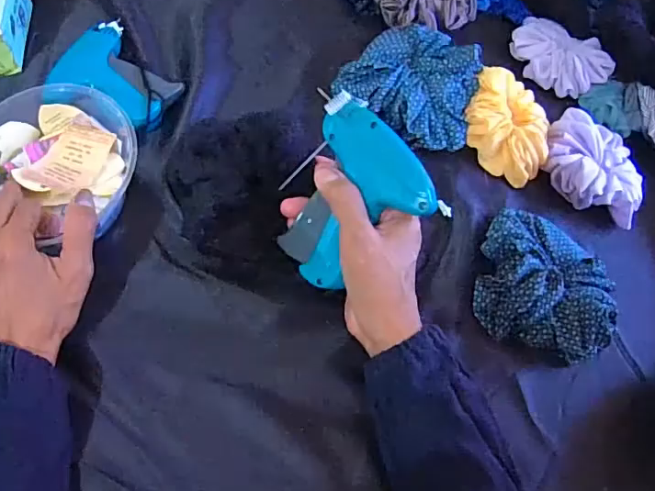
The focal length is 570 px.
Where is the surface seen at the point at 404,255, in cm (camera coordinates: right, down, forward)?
(5.3, 0.6, 38.8)

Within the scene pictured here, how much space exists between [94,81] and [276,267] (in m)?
0.238

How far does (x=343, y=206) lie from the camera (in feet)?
1.253

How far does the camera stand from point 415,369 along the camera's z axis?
1.188 feet

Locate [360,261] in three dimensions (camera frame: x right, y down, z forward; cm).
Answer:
(2.2, 1.0, 37.3)

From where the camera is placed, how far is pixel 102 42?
49.1 cm

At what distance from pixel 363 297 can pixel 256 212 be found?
11.0cm

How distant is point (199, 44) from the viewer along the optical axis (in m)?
0.521

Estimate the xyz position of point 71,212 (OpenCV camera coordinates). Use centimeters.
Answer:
(-17.0, -2.7, 35.3)

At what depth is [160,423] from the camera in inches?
14.72

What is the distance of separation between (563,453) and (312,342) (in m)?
0.234

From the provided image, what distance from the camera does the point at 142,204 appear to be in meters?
0.437

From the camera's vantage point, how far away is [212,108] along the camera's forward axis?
48.5 centimetres

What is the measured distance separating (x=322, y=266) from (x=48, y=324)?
0.646 feet

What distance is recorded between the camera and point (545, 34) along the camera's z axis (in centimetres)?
59.4

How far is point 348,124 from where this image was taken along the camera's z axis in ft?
1.308
